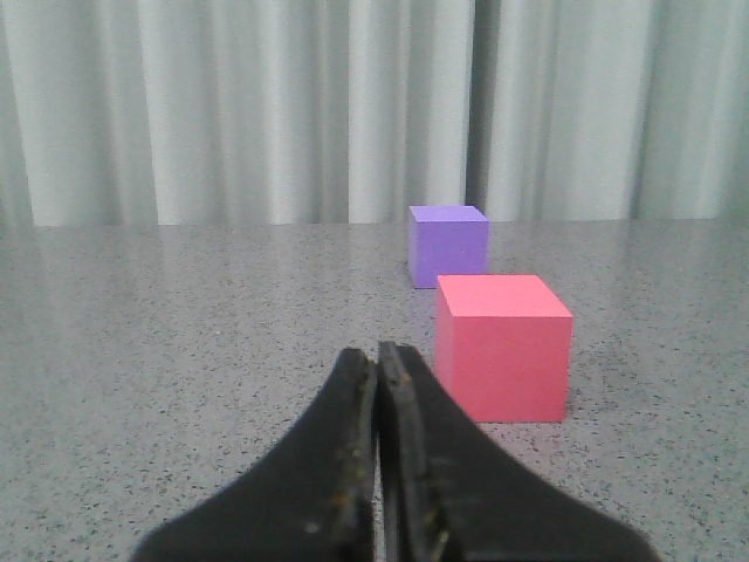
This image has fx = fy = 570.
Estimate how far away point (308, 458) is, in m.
0.076
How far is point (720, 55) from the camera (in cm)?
68.6
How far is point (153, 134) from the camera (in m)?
0.668
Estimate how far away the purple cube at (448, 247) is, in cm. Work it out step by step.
Physical size ~ 6.6 cm
Opposite edges: (410, 247), (487, 247)
Apparent size = 487 - 410 = 77 px
Distance = focal length * physical size / apparent size = 570 * 6.6 / 77 = 48.9 cm
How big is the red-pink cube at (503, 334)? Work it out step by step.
Physical size ~ 8.1 cm
Opposite edges: (503, 275), (503, 420)
Apparent size = 420 - 275 = 145 px
